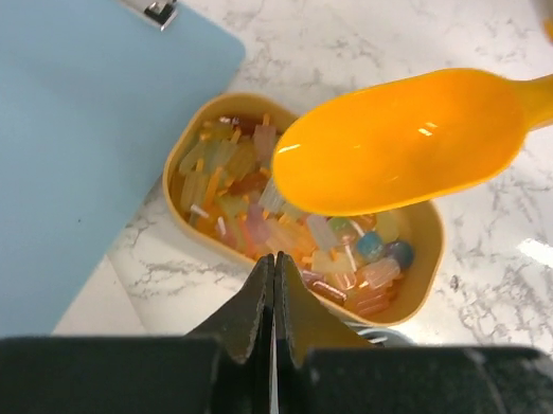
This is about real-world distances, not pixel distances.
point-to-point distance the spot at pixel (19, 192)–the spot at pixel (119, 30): 134mm
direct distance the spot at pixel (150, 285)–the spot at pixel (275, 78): 182mm
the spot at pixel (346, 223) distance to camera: 296mm
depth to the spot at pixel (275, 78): 328mm
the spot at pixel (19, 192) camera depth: 260mm
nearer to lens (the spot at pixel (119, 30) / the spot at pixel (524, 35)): the spot at pixel (119, 30)
